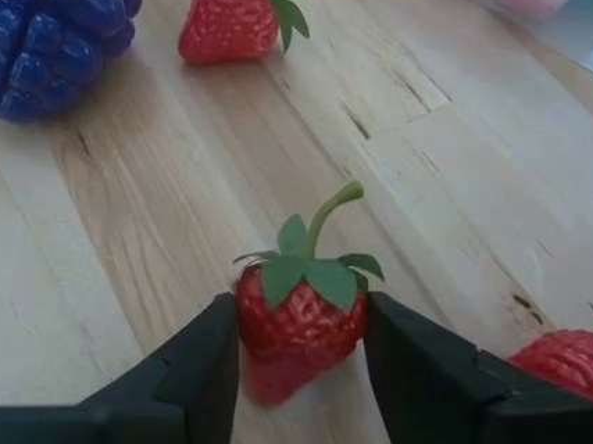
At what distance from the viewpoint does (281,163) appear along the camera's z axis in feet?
0.478

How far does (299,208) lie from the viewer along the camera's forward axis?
14.0 cm

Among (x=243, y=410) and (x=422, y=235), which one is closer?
(x=243, y=410)

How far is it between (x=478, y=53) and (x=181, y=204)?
0.129 meters

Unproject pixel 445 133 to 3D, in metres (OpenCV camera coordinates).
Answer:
(0.051, -0.030, 0.161)

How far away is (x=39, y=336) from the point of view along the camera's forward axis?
11.2 centimetres

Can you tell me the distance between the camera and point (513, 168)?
6.26 inches

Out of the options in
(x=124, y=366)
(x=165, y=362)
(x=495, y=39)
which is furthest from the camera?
(x=495, y=39)

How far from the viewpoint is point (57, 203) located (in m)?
0.128

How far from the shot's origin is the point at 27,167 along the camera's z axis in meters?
0.131

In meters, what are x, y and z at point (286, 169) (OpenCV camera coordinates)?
(-0.003, -0.017, 0.145)

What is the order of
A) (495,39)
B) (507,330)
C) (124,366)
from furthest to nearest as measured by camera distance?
(495,39) → (507,330) → (124,366)

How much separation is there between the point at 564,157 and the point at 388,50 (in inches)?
2.86

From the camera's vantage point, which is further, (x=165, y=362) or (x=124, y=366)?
(x=124, y=366)

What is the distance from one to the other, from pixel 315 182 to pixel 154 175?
0.050 m

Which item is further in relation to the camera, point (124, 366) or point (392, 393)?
point (124, 366)

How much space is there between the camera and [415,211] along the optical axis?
0.146m

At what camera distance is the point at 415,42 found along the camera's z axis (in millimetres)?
179

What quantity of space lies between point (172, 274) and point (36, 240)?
4.0cm

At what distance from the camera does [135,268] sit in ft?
0.405

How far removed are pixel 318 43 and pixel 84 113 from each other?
0.289 feet

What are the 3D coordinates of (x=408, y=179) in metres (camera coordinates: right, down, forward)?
(0.036, -0.014, 0.151)
